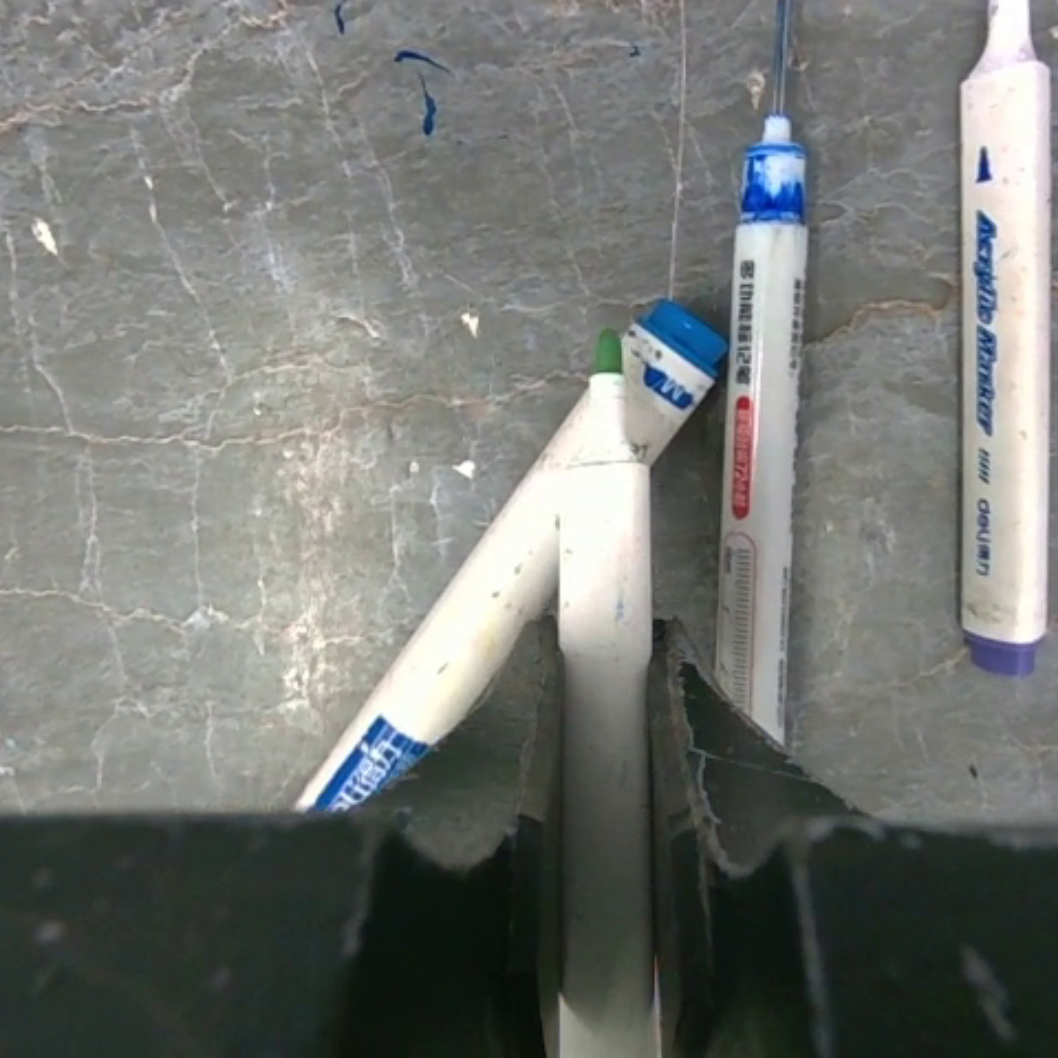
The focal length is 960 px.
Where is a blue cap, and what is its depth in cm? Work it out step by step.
Position in the image: (671, 320)
Opposite edges: (653, 309), (720, 360)
Apparent span = sqrt((720 - 653)**2 + (360 - 309)**2) = 84 px
Real span ~ 1.3 cm
Depth = focal length * real span / apparent span = 960 * 1.3 / 84 = 14.9 cm
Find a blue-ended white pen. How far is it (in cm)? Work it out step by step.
Position in the image: (1008, 82)
Opposite edges: (964, 338), (1048, 338)
Apparent span = 1048 - 964 = 84 px
Real span ~ 1.2 cm
Depth = focal length * real span / apparent span = 960 * 1.2 / 84 = 13.7 cm
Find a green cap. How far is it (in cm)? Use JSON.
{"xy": [605, 340], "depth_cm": 13.9}
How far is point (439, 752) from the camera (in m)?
0.092
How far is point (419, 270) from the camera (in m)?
0.155
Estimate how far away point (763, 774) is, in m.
0.086
